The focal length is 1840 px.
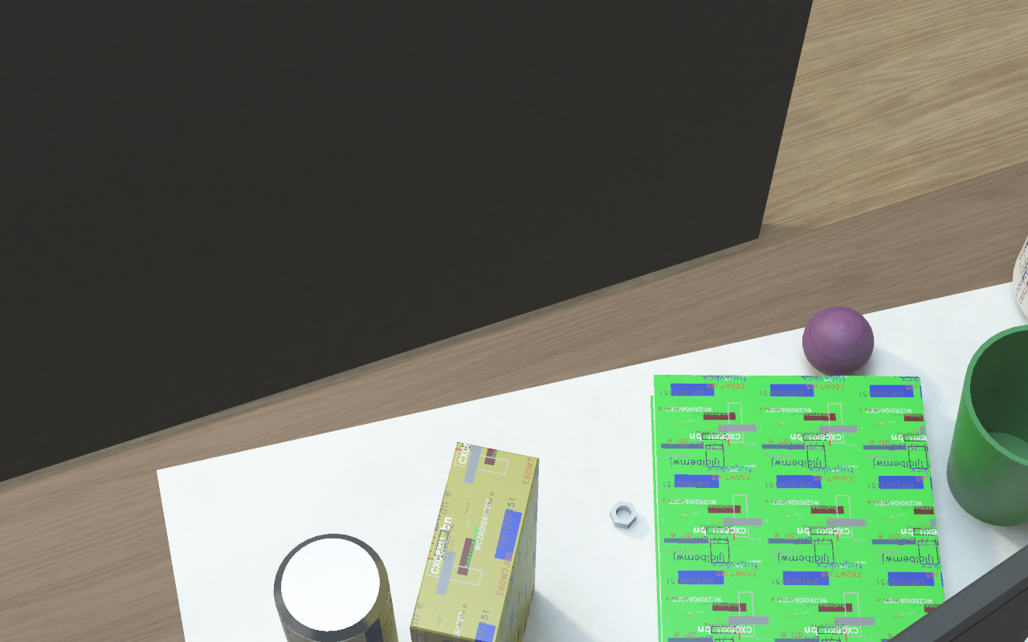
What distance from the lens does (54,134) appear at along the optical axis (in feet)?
4.384

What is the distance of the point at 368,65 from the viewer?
4.593ft

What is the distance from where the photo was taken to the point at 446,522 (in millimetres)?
818

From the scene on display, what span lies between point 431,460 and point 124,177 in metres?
0.503

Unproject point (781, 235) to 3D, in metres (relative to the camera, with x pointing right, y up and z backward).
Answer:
(0.274, 0.088, -1.882)

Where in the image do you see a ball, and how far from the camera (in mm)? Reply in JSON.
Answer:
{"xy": [838, 341], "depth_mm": 1012}

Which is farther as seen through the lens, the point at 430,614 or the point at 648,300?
the point at 648,300

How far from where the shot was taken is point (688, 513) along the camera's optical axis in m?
0.974

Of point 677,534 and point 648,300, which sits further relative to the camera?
point 648,300

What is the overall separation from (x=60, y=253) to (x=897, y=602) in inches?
30.98

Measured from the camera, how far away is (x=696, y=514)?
97.4 cm

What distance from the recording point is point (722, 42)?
5.079 feet

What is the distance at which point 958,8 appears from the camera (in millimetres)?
2023

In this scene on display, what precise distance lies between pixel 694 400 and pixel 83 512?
13.37 inches

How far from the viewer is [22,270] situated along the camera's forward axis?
146.6cm

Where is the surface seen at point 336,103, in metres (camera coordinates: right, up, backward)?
(-0.138, 0.169, -1.427)

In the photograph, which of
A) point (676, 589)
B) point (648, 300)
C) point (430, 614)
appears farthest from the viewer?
point (648, 300)

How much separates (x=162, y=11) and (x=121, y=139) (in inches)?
5.47
